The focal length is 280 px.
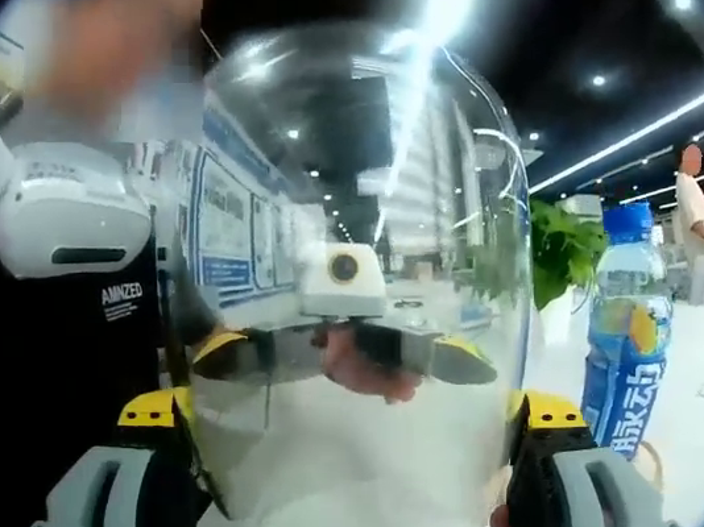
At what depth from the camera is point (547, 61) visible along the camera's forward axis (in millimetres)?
1595

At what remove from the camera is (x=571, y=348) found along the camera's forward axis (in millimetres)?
430

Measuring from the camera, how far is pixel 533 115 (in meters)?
2.453

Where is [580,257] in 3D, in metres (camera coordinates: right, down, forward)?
(0.420, -0.009, 0.384)

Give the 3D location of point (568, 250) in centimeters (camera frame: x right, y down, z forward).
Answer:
(40.9, -2.2, 40.9)

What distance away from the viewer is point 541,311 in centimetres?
47.7

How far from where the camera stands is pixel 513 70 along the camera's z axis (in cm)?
188.7

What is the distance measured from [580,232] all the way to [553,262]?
88 millimetres

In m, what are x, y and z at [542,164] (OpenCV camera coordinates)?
(2.998, -1.555, 3.428)

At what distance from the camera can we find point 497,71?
1.977m

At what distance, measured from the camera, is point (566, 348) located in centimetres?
44.1

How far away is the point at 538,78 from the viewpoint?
1872 mm

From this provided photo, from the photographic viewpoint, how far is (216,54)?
1706mm
